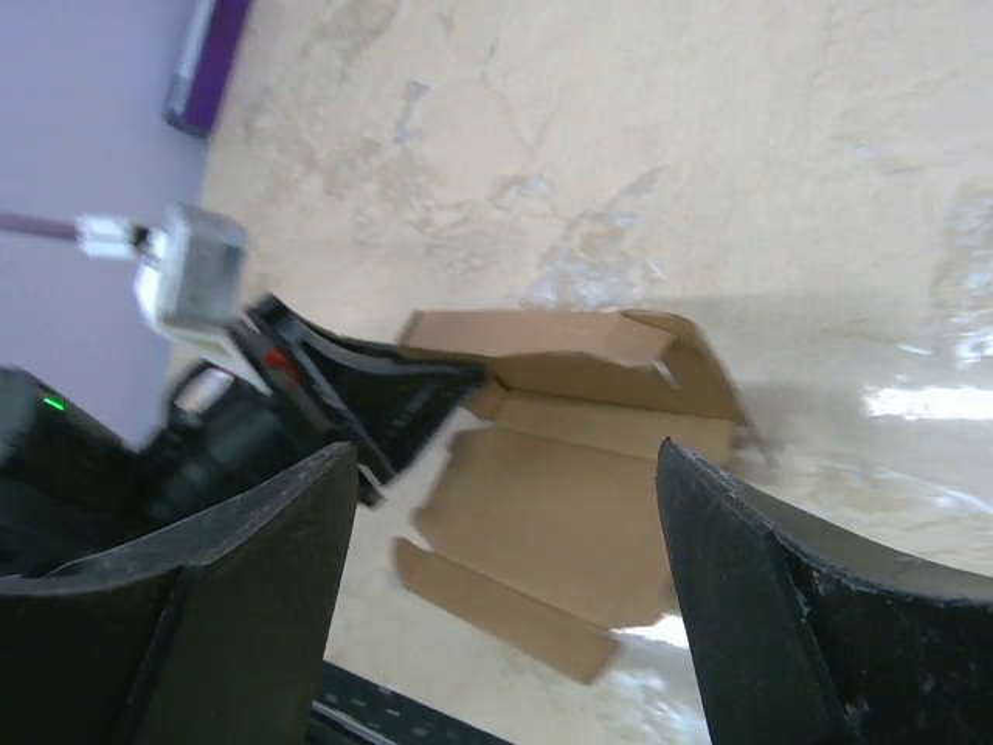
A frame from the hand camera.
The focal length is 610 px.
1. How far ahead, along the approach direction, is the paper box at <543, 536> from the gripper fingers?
5.4 centimeters
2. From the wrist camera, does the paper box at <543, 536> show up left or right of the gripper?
right
